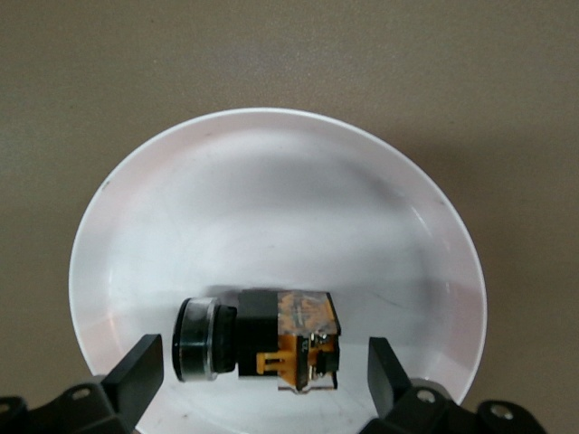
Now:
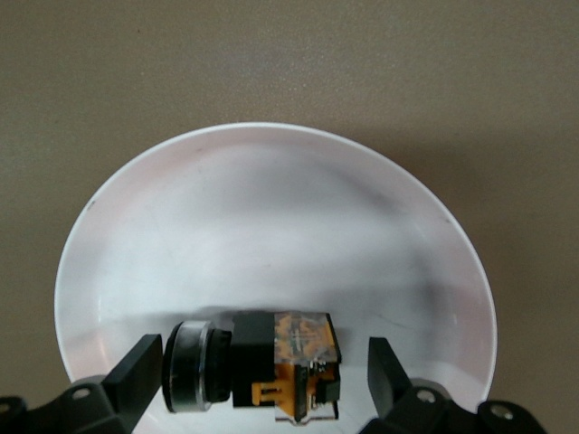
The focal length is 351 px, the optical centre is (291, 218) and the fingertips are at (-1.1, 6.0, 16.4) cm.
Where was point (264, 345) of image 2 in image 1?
[268, 319]
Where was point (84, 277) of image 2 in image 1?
[97, 256]
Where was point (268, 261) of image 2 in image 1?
[272, 242]
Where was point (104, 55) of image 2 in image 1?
[118, 43]
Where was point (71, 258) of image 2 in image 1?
[85, 237]
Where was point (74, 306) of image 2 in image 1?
[87, 284]
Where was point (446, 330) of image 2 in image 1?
[440, 316]
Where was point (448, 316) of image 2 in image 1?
[442, 303]
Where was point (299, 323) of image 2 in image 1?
[301, 300]
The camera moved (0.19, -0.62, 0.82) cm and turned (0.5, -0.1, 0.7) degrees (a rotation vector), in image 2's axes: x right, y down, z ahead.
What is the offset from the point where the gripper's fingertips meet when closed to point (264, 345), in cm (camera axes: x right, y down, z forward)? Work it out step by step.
Match in image 1: (268, 319)
Lens distortion: small
Corrected for the turn = (268, 319) rotated by (-0.5, 0.1, -0.7) degrees = (270, 323)
Parallax in y = 323 - 345 = -22 px
Pixels from centre = 323 - 218 = 105 px
Depth = (focal length · move down - pixels from centre · move ahead) / parallax = (351 · (-0.62) - 105 · 0.82) / (-22) = (-217.62 - 86.1) / (-22) = -303.72 / (-22) = 13.8 cm
Right of the camera = (x - centre x) · depth / focal length = (264 - 291) · 13.8 / 351 = -1.1 cm
Down from the camera = (y - centre y) · depth / focal length = (345 - 218) · 13.8 / 351 = 5.0 cm
Offset = (right, down, depth) - fingertips = (-1.1, 5.0, 13.8) - (-1.1, 6.0, 16.4) = (0.0, -1.0, -2.6) cm
Between the fingers? maybe
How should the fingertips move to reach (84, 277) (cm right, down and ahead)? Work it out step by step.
Match in image 1: (97, 256)
Lens distortion: small
Corrected for the turn = (97, 256) rotated by (-0.5, 0.1, -0.7) degrees = (98, 261)
Parallax in y = 261 - 277 = -16 px
Pixels from centre = 261 - 218 = 43 px
Depth = (focal length · move down - pixels from centre · move ahead) / parallax = (351 · (-0.62) - 43 · 0.82) / (-16) = (-217.62 - 35.26) / (-16) = -252.88 / (-16) = 15.8 cm
Right of the camera = (x - centre x) · depth / focal length = (84 - 291) · 15.8 / 351 = -9.3 cm
Down from the camera = (y - centre y) · depth / focal length = (277 - 218) · 15.8 / 351 = 2.7 cm
Offset = (right, down, depth) - fingertips = (-9.3, 2.7, 15.8) - (-1.1, 6.0, 16.4) = (-8.2, -3.3, -0.6) cm
Between the fingers? no
